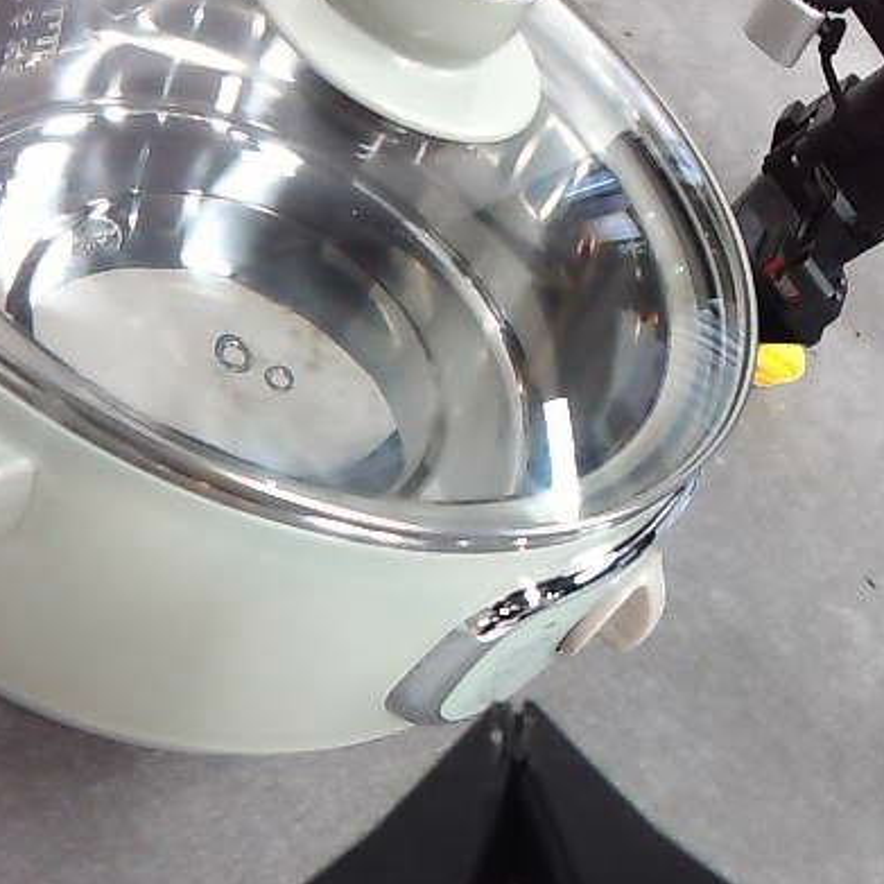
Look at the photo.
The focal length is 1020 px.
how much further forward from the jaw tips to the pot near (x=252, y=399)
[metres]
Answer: 0.222 m.
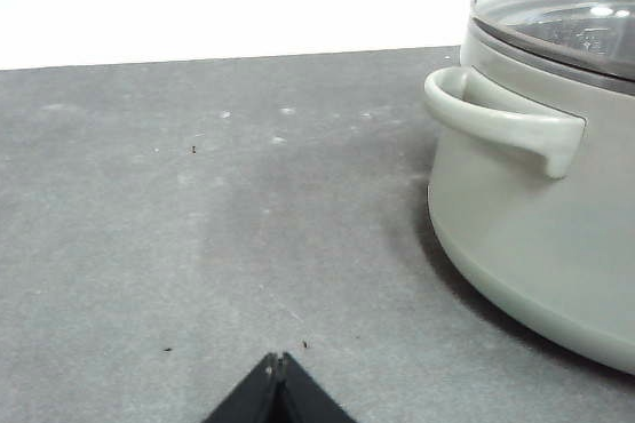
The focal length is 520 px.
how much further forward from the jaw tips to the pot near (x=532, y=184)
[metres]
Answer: 0.104 m.
